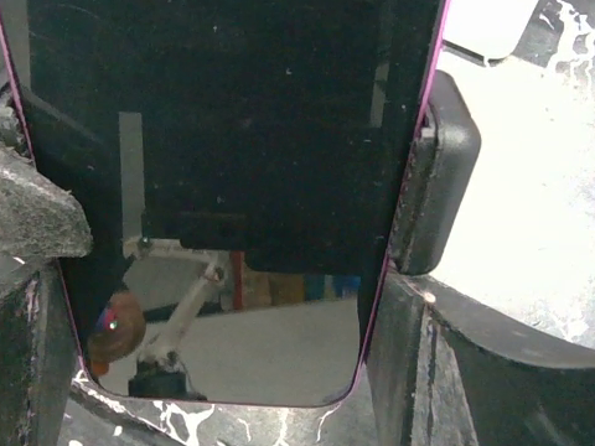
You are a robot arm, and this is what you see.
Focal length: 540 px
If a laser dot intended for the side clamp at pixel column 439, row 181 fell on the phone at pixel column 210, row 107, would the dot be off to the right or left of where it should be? left
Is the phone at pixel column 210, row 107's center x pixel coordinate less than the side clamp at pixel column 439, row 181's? yes
